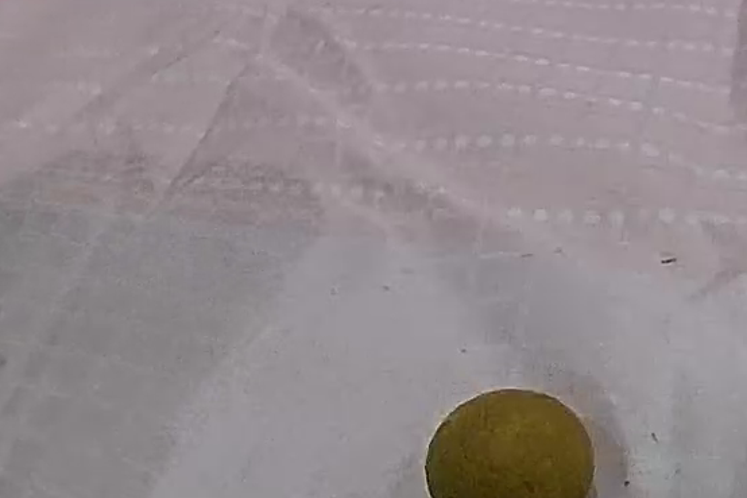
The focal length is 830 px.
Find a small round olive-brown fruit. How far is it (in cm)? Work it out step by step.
Pixel: (511, 452)
Edge pixels: (426, 458), (592, 458)
Apparent span = 592 - 426 = 166 px
Physical span ≈ 2.5 cm
Distance = focal length × physical span / apparent span = 830 × 2.5 / 166 = 12.5 cm
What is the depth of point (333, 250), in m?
0.176
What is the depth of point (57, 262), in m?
0.184
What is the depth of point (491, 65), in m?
0.216
